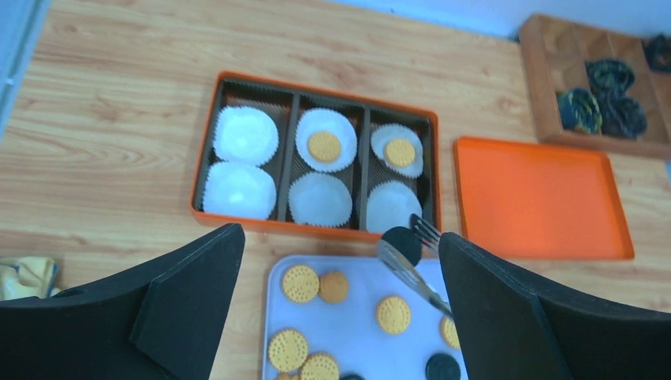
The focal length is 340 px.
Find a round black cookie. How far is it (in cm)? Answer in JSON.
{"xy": [401, 242], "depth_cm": 36.0}
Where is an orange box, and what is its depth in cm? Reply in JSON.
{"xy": [316, 228], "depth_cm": 42.0}
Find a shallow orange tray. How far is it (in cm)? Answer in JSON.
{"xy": [538, 198], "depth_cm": 58.0}
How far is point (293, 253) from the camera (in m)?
0.46
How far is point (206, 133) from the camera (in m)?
0.42
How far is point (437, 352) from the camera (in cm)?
45.8
